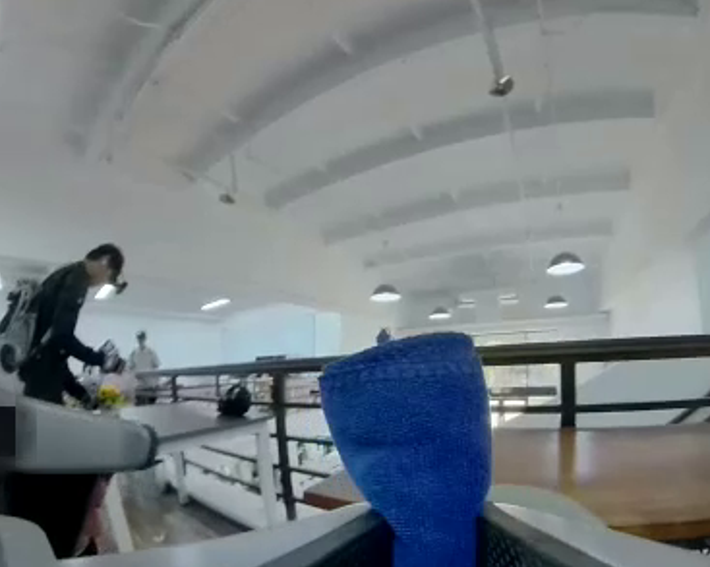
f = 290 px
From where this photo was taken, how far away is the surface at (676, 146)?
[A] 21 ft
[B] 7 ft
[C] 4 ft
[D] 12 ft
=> B
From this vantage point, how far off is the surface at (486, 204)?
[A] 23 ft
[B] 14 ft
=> B
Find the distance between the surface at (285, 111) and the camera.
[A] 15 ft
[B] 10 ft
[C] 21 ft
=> B
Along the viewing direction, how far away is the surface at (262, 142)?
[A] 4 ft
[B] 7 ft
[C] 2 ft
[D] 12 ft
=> D
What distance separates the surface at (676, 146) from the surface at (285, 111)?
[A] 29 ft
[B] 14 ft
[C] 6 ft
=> B
